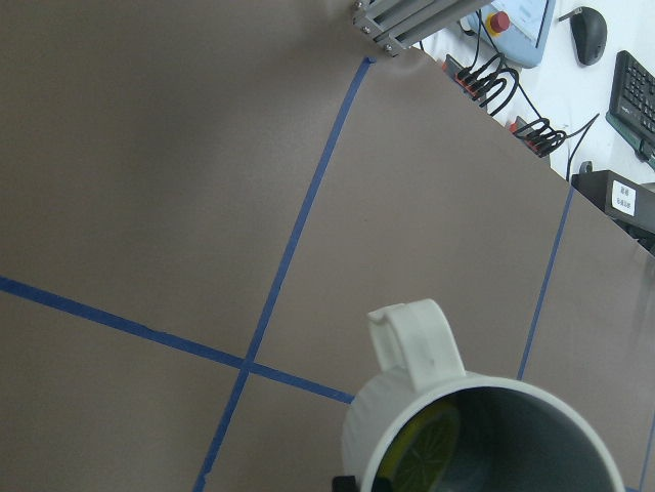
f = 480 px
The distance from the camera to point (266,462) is 0.462 m.
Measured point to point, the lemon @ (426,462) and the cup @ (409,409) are 0.067 m apart.
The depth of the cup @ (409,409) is 0.184 m.
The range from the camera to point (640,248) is 0.829 m.
